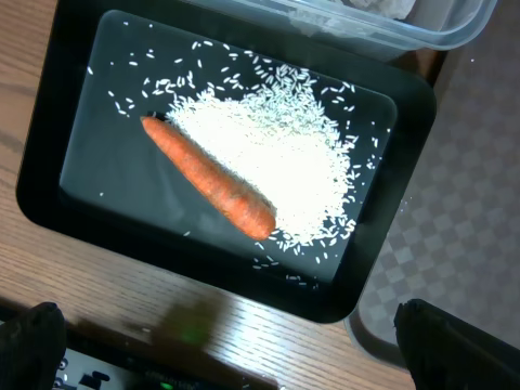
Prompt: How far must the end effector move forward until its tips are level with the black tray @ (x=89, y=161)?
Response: The fingertips would draw level with the black tray after a forward move of 21.0 centimeters.

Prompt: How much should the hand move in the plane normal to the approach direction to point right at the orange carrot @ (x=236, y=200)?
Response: The alignment correction needed for the orange carrot @ (x=236, y=200) in the end effector's frame is 0.7 centimeters to the right and 4.9 centimeters down.

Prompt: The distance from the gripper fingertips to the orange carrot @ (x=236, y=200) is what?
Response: The distance from the fingertips to the orange carrot is 17.6 centimeters.

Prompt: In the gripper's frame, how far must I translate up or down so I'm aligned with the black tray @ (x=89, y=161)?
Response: The gripper's vertical error to the black tray @ (x=89, y=161), expressed in its own frame, is 3.3 centimeters down.

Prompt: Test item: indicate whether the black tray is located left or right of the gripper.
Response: Relative to the gripper, the black tray is on the left.

